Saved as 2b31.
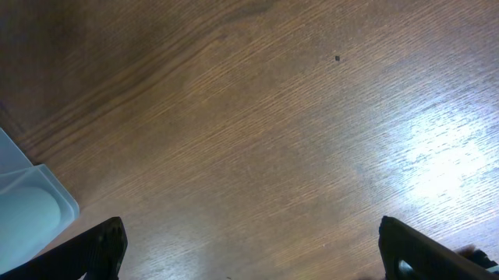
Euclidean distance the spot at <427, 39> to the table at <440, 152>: 4.2 inches.
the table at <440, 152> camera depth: 9.5 inches.
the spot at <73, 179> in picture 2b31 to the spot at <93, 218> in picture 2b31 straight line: 2.1 inches.
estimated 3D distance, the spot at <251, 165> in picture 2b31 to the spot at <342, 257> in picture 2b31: 5.8 inches.
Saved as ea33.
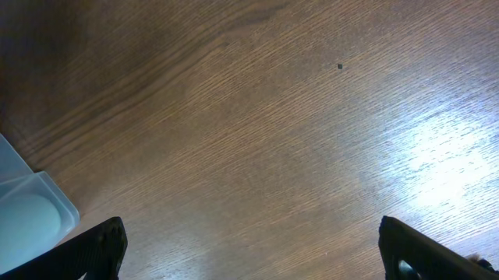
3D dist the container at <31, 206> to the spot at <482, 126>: 17.3 inches.
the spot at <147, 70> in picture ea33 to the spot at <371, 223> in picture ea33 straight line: 10.9 inches.
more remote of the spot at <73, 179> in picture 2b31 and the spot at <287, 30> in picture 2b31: The spot at <73, 179> in picture 2b31.
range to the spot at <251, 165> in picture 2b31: 10.4 inches.
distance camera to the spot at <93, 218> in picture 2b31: 11.8 inches.
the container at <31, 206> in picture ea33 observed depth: 9.9 inches.
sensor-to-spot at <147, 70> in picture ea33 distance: 9.7 inches.
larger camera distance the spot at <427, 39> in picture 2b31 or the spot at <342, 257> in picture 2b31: The spot at <342, 257> in picture 2b31.
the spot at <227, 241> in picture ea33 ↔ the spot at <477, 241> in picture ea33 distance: 10.2 inches.
